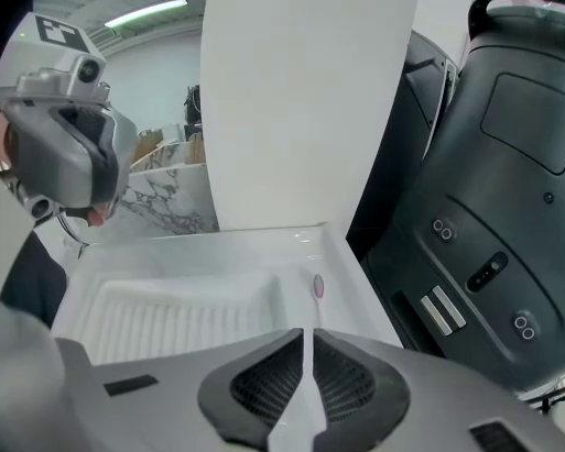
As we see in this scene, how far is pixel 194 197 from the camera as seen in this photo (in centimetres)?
54.6

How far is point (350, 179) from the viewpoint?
245 mm

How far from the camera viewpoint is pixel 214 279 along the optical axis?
23.1 centimetres

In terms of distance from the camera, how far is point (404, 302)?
1.045 ft

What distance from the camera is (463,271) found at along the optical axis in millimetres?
185

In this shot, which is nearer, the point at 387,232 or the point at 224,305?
the point at 224,305

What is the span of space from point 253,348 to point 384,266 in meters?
0.45

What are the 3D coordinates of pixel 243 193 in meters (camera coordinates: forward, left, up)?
(0.238, 0.055, 0.047)

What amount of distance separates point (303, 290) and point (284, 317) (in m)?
0.04

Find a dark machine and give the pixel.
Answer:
(525, 183)

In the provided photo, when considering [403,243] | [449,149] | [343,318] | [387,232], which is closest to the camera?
[343,318]

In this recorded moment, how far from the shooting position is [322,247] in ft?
0.83

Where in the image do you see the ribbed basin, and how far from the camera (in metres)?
(173, 309), 0.207 metres

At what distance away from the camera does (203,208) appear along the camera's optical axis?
577 mm

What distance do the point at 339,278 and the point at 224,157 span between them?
8.52 inches

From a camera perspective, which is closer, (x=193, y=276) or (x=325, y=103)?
(x=325, y=103)

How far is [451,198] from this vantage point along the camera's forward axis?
8.50 inches

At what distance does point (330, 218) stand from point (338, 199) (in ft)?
0.13

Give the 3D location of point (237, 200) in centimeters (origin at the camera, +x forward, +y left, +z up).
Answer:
(24.4, 6.6, 3.7)
